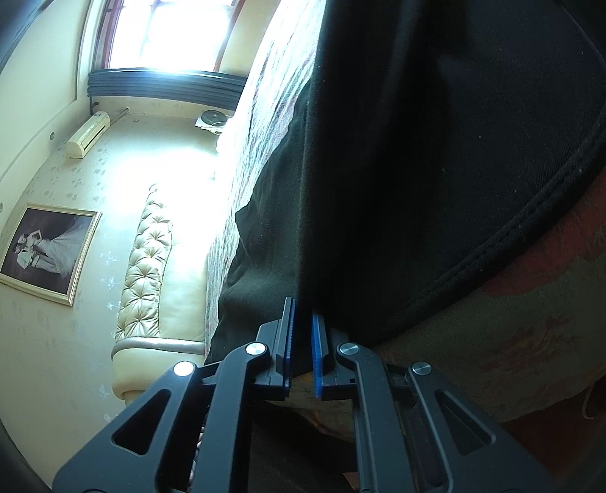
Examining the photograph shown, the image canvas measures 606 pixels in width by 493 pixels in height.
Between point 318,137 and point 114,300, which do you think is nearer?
point 318,137

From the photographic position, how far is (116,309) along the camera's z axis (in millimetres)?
1177

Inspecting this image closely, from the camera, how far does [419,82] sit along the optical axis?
3.50 inches

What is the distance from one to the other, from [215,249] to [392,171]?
3.297ft

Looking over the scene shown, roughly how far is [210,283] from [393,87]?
110.5 centimetres

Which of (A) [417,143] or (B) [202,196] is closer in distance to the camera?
(A) [417,143]

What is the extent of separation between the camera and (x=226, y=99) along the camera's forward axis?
248.0 cm

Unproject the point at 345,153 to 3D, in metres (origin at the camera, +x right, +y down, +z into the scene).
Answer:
(0.017, -0.040, 0.092)

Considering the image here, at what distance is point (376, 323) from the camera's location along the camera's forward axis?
0.106 m

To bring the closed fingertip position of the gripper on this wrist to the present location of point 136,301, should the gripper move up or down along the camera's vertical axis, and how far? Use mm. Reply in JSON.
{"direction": "down", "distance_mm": 268}

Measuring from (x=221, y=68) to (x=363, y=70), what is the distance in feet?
10.871

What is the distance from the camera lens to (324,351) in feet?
0.264

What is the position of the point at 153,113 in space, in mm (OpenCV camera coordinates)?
(-2167, -1948, 2415)

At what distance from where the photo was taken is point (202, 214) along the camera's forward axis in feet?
4.905

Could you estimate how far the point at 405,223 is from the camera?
10.0cm

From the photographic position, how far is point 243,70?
7.558 feet

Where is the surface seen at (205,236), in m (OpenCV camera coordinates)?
(-0.638, -0.077, 1.403)

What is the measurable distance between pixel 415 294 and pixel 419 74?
114 millimetres

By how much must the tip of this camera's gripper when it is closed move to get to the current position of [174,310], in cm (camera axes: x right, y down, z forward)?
(-70.9, 29.9, 97.3)

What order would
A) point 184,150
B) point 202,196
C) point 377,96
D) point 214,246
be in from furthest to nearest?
point 184,150 > point 202,196 > point 214,246 > point 377,96

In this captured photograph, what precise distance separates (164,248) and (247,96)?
1.033 meters

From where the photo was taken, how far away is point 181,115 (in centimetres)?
256.7

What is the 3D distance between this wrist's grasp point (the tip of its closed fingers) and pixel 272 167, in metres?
0.166

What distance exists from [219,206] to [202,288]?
0.482m

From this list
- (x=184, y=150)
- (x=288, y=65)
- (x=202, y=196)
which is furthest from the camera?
(x=184, y=150)

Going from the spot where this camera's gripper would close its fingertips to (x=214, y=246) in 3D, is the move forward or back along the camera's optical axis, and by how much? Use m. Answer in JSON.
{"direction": "forward", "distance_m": 0.934}

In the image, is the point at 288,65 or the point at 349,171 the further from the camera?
the point at 288,65
